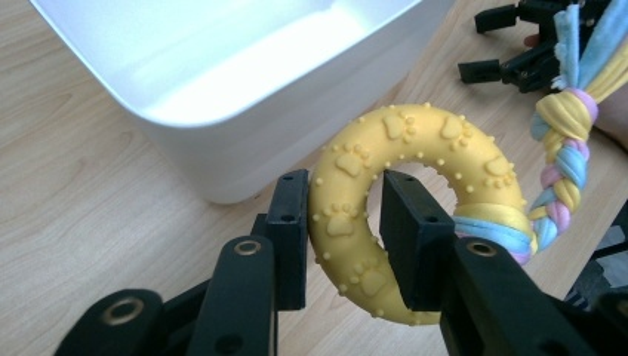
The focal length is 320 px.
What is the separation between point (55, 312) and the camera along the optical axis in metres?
0.224

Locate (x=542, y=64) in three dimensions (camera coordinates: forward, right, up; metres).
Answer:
(0.286, 0.205, 0.102)

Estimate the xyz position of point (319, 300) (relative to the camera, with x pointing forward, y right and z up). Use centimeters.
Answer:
(25.5, 0.4, -9.7)

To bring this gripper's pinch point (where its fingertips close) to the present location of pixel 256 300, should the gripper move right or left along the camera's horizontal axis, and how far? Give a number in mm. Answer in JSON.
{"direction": "left", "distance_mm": 20}

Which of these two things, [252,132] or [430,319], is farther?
[252,132]

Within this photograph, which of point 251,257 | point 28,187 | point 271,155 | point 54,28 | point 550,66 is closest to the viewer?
point 251,257

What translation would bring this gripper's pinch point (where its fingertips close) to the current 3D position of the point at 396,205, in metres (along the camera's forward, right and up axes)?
(-0.025, 0.013, 0.000)

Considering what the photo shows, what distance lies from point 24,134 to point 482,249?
13.47 inches

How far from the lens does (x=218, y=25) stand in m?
0.315

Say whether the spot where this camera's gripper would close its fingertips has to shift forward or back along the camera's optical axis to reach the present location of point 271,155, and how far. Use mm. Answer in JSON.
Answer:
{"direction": "forward", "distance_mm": 93}

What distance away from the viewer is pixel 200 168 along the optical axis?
17.2 centimetres

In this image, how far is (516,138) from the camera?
340 millimetres

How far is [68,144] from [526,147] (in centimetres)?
43.6

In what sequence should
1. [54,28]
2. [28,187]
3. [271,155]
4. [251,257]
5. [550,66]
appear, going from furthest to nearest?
[550,66]
[28,187]
[271,155]
[54,28]
[251,257]

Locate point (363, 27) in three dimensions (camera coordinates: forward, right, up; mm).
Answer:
(346, 53, 163)

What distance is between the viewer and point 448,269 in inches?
2.89

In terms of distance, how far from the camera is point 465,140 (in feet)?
0.300

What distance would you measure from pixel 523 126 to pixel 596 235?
0.127 m

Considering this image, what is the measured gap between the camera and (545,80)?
0.293m

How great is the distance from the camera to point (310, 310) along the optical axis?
0.825ft

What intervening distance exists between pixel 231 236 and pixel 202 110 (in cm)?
11.9

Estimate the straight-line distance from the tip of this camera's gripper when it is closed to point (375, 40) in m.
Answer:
0.100

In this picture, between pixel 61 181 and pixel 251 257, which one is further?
pixel 61 181

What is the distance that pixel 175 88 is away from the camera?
293 millimetres

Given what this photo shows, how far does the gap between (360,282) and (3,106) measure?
0.341 m

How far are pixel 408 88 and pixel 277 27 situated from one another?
0.495 ft

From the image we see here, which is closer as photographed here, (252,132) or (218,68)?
(252,132)
